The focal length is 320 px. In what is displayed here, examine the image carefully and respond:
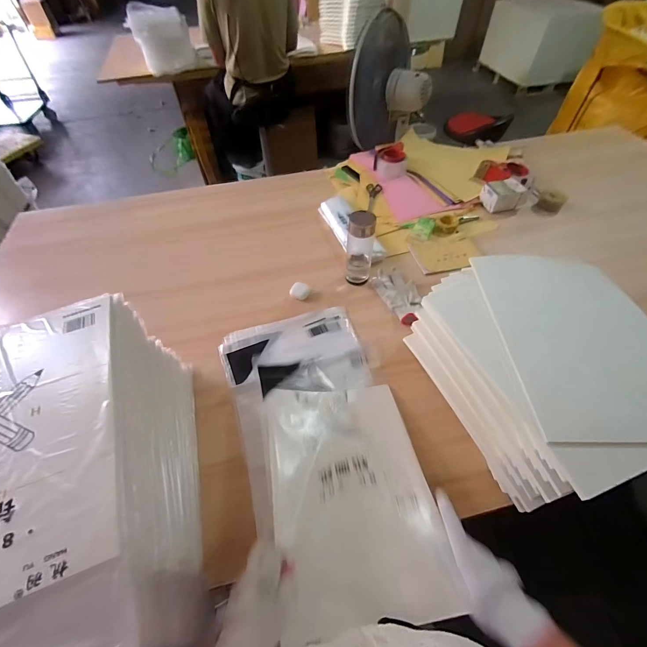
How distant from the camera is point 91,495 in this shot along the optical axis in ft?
1.08

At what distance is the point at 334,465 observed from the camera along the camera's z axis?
518 mm

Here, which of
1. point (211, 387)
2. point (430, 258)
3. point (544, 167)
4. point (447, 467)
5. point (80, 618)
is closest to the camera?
point (80, 618)

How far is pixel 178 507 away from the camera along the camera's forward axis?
1.521 feet

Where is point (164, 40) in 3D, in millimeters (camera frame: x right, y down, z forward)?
(-918, -1635, 1864)

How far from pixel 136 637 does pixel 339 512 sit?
0.887 feet

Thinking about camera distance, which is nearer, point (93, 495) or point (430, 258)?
point (93, 495)

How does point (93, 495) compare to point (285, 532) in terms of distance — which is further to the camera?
point (285, 532)

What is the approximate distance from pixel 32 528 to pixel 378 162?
1211mm

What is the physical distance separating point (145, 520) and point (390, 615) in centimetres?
32.9

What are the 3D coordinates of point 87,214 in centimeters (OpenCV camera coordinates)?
(-95.2, -43.6, 126.8)

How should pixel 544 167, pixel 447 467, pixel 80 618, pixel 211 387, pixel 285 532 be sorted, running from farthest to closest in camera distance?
pixel 544 167 → pixel 211 387 → pixel 447 467 → pixel 285 532 → pixel 80 618

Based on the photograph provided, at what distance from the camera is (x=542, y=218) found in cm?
104.0

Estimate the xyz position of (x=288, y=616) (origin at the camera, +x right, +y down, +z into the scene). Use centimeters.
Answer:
(-4.2, 35.0, 36.3)

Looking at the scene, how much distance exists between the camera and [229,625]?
0.35 meters

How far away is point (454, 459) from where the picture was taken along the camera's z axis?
0.58 metres

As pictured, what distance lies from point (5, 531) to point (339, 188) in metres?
1.15

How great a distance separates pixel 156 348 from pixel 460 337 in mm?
558

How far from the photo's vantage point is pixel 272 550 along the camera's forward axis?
41.3cm

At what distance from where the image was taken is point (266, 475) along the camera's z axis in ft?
1.63

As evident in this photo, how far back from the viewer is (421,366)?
67.5 centimetres

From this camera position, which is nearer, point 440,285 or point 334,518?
point 334,518

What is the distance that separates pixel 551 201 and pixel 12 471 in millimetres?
1405
